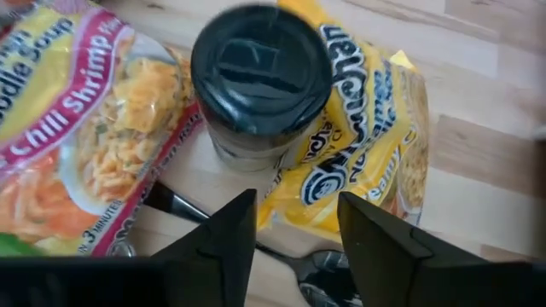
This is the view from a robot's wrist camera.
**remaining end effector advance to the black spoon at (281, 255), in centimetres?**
about 4.6cm

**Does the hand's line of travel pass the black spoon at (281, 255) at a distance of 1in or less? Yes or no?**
no

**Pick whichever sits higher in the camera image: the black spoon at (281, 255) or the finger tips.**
the finger tips

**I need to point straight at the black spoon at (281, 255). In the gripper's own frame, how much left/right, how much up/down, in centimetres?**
left 0.5cm, down 6.6cm

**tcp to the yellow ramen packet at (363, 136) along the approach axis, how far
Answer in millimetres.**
about 18mm

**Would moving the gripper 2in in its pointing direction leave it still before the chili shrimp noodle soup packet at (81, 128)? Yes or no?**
no

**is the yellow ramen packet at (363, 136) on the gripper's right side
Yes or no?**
yes

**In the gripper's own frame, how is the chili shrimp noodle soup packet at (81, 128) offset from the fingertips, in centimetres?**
left 10.0cm, up 2.2cm, forward 2.9cm

